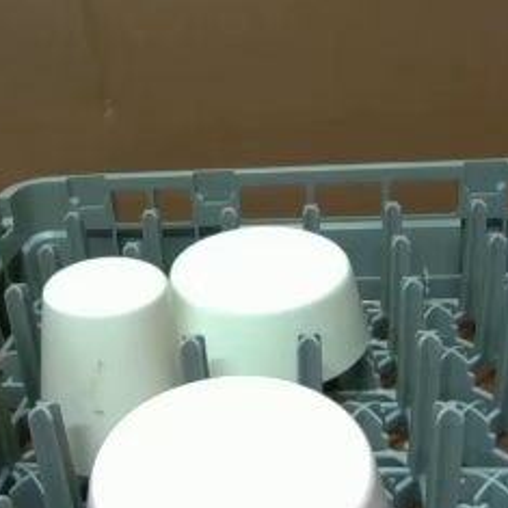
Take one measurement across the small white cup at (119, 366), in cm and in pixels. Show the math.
True size ≈ 6.2 cm
Opposite edges: (42, 366), (180, 366)
Apparent size = 180 - 42 = 138 px
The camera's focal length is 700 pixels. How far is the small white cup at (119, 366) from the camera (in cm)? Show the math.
Distance = focal length · true size / apparent size = 700 · 6.2 / 138 = 31.4 cm
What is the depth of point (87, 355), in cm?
30.2
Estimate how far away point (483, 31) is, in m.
0.53
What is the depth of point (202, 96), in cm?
56.9
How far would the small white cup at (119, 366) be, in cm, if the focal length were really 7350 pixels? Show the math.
Distance = focal length · true size / apparent size = 7350 · 6.2 / 138 = 330.2 cm
